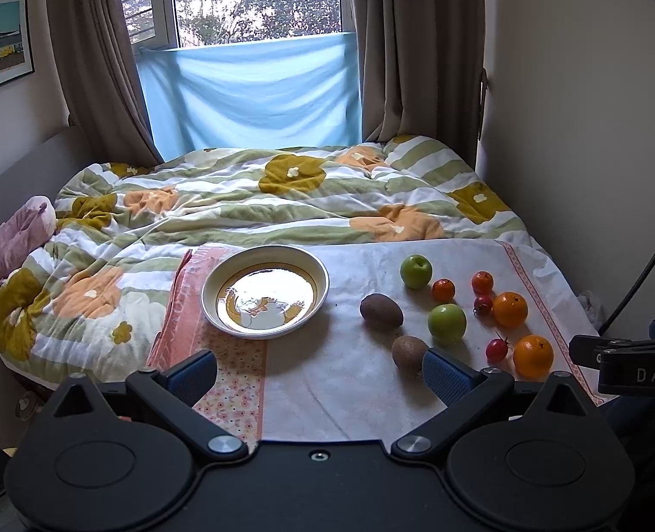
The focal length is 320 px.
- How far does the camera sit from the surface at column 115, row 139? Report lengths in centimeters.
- Roughly 134.9cm.
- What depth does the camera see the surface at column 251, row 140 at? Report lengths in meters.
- Roughly 1.638m.
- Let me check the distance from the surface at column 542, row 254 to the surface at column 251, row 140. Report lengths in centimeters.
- Estimated: 153.9cm.
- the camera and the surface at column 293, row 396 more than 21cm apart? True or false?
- true
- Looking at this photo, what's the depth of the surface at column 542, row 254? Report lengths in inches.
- That's 21.1in.
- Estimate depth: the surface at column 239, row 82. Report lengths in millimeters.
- Close to 1437mm.
